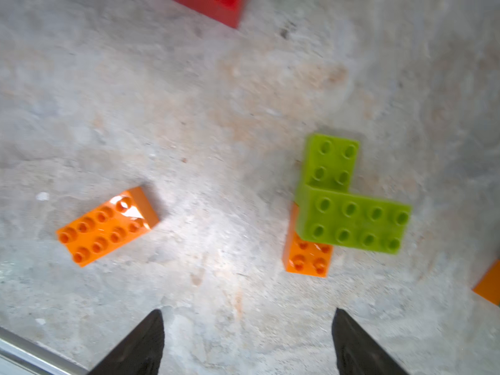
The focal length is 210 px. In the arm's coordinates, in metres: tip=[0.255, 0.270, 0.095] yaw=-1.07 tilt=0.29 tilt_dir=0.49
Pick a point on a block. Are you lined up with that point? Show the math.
Block: pixel (126, 217)
Spot straight below the gripper: (247, 243)
Gap right in the picture ≈ -0.088 m
Gap up in the picture ≈ 0.025 m
Picture right, in the arm's axes = (cos(yaw), sin(yaw)) = (cos(-1.07), sin(-1.07)) = (0.480, -0.877)
Picture up, in the arm's axes = (-sin(yaw), cos(yaw)) = (0.877, 0.480)
Move = gap right · picture right + gap up · picture up = -0.088 · (0.480, -0.877) + 0.025 · (0.877, 0.480) = (-0.020, 0.089) m
Goal = tip + move = (0.255, 0.270) + (-0.020, 0.089) = (0.235, 0.359) m
Distance to move = √((-0.020)² + 0.089²) = 0.091 m
Lined up (within 0.02 m)? 0.091 ≥ 0.02, so no
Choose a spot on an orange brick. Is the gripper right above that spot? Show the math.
Orange brick: pixel (494, 283)
Spot straight below the gripper: (247, 243)
Gap right in the picture ≈ 0.204 m
Gap up in the picture ≈ -0.026 m
Picture right, in the arm's axes = (cos(yaw), sin(yaw)) = (cos(-1.07), sin(-1.07)) = (0.480, -0.877)
Picture up, in the arm's axes = (-sin(yaw), cos(yaw)) = (0.877, 0.480)
Move = gap right · picture right + gap up · picture up = 0.204 · (0.480, -0.877) + (-0.026) · (0.877, 0.480) = (0.075, -0.191) m
Goal = tip + move = (0.255, 0.270) + (0.075, -0.191) = (0.330, 0.079) m
Distance to move = √(0.075² + (-0.191)²) = 0.205 m
Lined up (within 0.02 m)? 0.205 ≥ 0.02, so no
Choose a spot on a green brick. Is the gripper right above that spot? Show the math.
Green brick: pixel (340, 219)
Spot straight below the gripper: (247, 243)
Gap right in the picture ≈ 0.058 m
Gap up in the picture ≈ 0.031 m
Picture right, in the arm's axes = (cos(yaw), sin(yaw)) = (cos(-1.07), sin(-1.07)) = (0.480, -0.877)
Picture up, in the arm's axes = (-sin(yaw), cos(yaw)) = (0.877, 0.480)
Move = gap right · picture right + gap up · picture up = 0.058 · (0.480, -0.877) + 0.031 · (0.877, 0.480) = (0.055, -0.036) m
Goal = tip + move = (0.255, 0.270) + (0.055, -0.036) = (0.310, 0.234) m
Distance to move = √(0.055² + (-0.036)²) = 0.066 m
Lined up (within 0.02 m)? 0.066 ≥ 0.02, so no
